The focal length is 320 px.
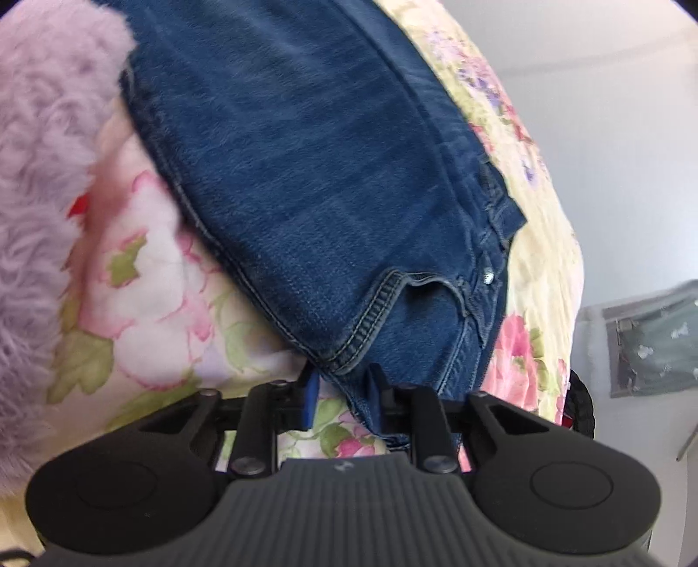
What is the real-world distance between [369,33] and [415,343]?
360mm

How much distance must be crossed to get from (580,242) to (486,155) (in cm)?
169.4

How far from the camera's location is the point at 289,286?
153 millimetres

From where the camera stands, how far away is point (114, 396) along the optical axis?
0.333 feet

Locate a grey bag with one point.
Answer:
(655, 340)

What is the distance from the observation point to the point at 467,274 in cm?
26.5

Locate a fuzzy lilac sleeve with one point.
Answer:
(39, 175)

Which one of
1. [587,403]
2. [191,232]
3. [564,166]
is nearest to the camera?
[191,232]

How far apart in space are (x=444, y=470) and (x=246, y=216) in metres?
0.135

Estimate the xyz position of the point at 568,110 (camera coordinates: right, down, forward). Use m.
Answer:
(1.239, -1.016, 1.285)

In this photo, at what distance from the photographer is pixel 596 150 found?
1.283 meters

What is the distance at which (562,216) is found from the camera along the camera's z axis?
70.3cm

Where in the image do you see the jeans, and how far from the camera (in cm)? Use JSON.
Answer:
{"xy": [314, 175], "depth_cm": 18.7}

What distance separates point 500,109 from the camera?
58.4 centimetres

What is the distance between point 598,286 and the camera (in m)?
1.629

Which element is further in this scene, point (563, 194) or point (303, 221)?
point (563, 194)

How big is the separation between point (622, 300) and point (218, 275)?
2326 mm

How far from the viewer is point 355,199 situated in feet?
0.670

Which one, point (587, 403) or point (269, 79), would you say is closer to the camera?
point (269, 79)

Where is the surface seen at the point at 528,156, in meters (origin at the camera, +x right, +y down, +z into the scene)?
(0.447, -0.333, 0.654)
